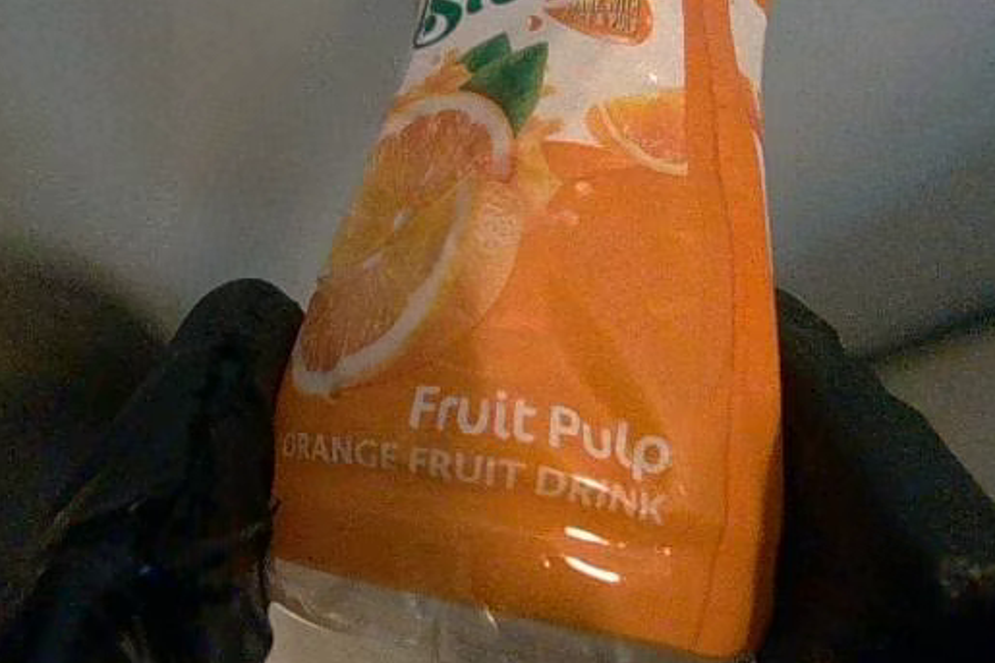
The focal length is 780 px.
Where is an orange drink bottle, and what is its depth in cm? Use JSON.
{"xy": [551, 248], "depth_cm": 7.0}
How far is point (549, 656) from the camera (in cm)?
6.5
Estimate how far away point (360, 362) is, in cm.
7.2
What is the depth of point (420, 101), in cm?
8.9
